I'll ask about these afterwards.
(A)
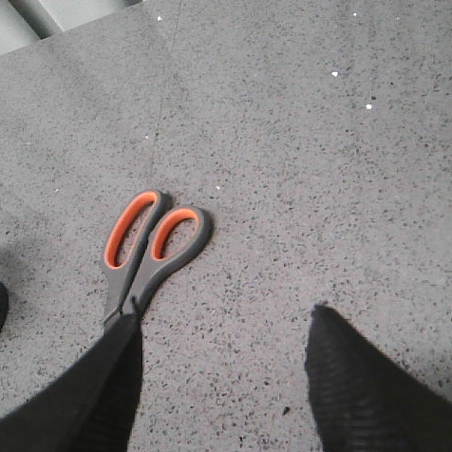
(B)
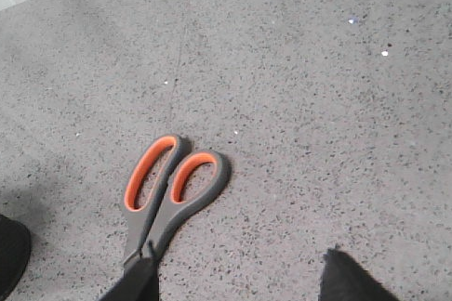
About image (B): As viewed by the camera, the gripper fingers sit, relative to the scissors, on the right.
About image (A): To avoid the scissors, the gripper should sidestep right.
